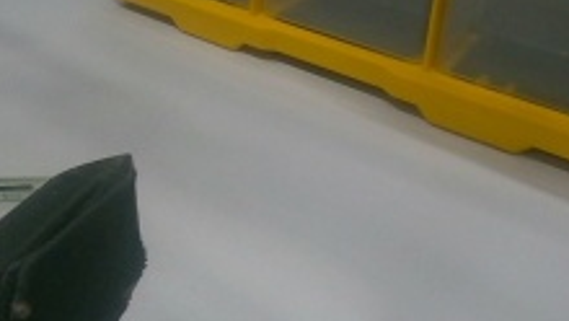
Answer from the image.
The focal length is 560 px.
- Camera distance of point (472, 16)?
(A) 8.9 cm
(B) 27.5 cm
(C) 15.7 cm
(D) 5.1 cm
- (B)
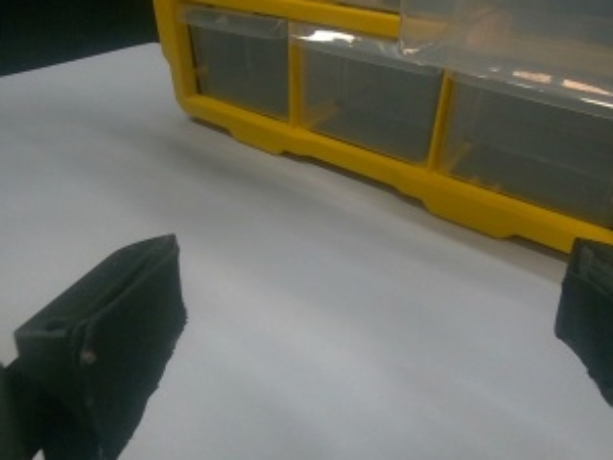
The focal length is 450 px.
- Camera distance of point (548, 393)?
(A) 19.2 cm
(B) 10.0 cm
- (A)
